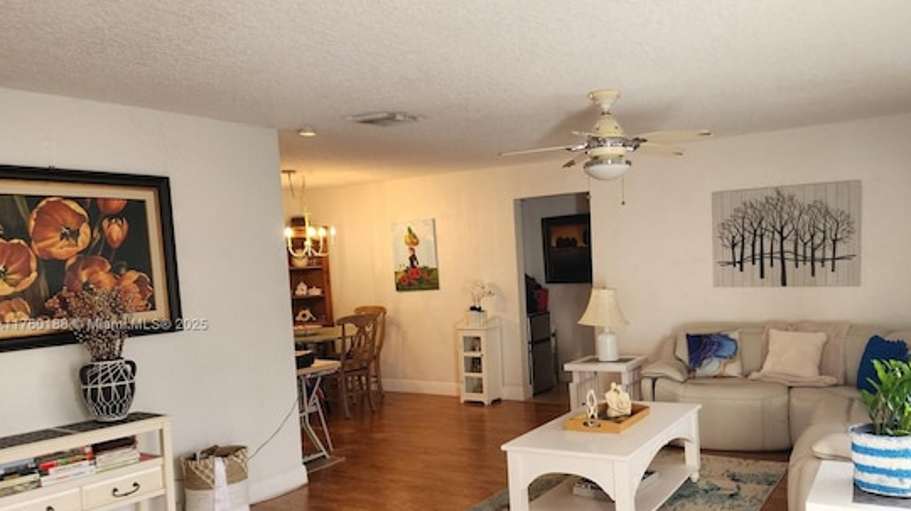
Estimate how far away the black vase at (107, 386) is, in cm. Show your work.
Endpoints: (107, 360), (107, 422)
True span ≈ 29.9 cm
Span in pixels = 422 - 360 = 62 px
Focal length ≈ 730 px
Distance from the camera = focal length · true span / span in pixels = 730 · 29.9 / 62 = 352.0 cm
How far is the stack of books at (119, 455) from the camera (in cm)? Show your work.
Endpoints: (93, 458), (138, 448)
True span ≈ 22.3 cm
Span in pixels = √((138 - 93)² + (458 - 448)²) = 46 px
Distance from the camera = focal length · true span / span in pixels = 730 · 22.3 / 46 = 353.9 cm
